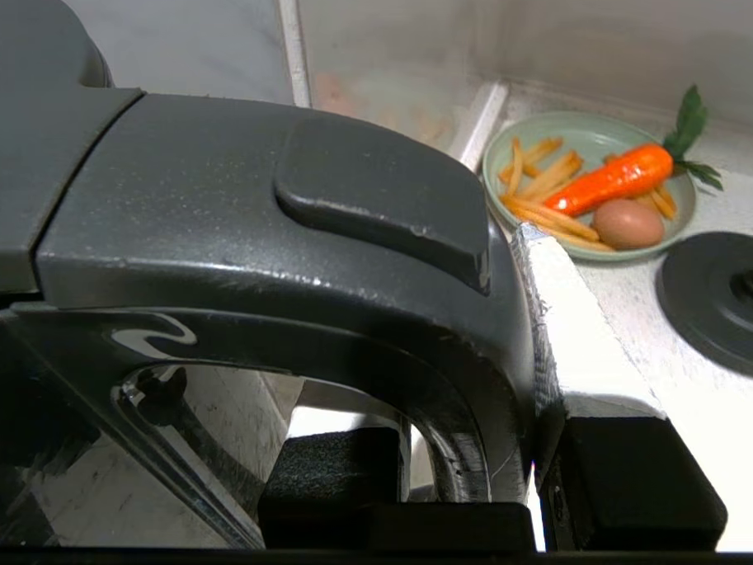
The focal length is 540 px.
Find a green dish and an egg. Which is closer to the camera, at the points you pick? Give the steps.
Green dish: pixel (595, 134), depth: about 55.8 cm
Egg: pixel (628, 225), depth: about 45.0 cm
Comparison: 45.0 < 55.8
Closer: egg
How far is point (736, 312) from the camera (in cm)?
41.8
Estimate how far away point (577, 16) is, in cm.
50.5
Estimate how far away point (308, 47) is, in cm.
17.8
